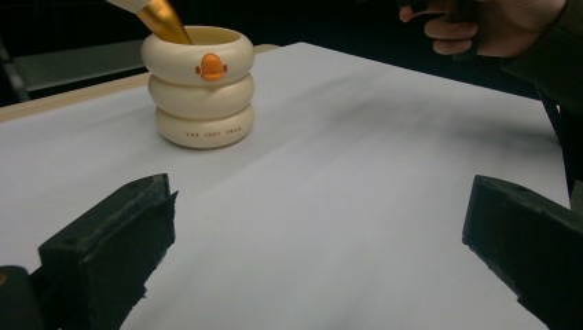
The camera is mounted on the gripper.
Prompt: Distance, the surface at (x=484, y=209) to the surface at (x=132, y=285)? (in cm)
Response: Approximately 9.2 centimeters.

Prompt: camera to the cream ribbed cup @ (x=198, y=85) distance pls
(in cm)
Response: 26.1 centimeters.

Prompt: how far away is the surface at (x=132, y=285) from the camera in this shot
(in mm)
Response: The depth is 66 millimeters.

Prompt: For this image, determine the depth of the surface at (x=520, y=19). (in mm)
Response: Estimated at 293 millimeters.

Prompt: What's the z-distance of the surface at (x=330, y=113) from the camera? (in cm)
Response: 39.6 centimeters or so.

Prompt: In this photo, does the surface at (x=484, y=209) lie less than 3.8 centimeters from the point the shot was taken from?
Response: no

